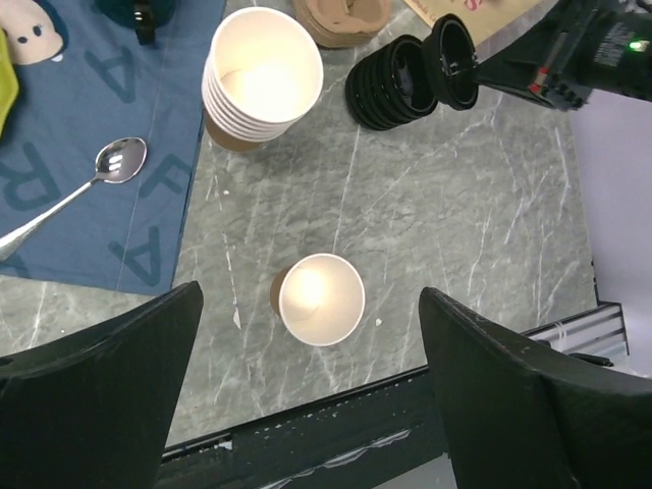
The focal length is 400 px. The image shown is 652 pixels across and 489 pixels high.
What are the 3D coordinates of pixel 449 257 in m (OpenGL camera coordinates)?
(0.175, -0.014, -0.557)

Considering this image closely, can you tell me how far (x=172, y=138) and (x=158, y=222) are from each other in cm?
9.0

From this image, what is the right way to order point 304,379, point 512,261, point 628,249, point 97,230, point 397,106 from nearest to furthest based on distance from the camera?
point 97,230, point 397,106, point 304,379, point 512,261, point 628,249

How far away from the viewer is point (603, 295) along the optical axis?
70.6 cm

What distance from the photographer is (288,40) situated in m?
0.316

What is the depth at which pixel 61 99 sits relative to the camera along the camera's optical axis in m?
0.379

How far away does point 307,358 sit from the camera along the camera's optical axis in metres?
0.471

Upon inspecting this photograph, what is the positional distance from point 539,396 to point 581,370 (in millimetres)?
15

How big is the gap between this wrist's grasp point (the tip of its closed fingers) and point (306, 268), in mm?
304

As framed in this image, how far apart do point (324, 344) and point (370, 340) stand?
0.452 feet

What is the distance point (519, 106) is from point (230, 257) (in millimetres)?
505

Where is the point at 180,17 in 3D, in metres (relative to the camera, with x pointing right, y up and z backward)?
(-0.156, 0.248, -0.427)

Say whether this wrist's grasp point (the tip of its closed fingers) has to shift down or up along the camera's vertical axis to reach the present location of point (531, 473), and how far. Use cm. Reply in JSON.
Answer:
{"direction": "down", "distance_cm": 2.3}

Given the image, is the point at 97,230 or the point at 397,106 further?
the point at 397,106

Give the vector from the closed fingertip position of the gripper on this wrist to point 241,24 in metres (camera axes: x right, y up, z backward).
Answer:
(-0.057, 0.186, -0.151)

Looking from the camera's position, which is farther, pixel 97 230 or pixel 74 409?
pixel 97 230

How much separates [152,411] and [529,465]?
92 millimetres

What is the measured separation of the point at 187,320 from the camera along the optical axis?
0.136 meters

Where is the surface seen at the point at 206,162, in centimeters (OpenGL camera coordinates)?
(-12.9, 9.2, -43.5)

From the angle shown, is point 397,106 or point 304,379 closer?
point 397,106

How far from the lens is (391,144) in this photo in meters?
0.528

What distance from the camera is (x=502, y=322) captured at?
0.591 meters

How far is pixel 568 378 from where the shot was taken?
6.7cm

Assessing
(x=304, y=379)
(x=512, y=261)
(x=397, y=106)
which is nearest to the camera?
(x=397, y=106)

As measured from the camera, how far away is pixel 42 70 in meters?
0.373

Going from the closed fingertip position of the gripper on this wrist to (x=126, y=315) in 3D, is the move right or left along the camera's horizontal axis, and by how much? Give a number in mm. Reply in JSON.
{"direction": "left", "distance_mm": 48}

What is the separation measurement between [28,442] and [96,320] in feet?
1.216
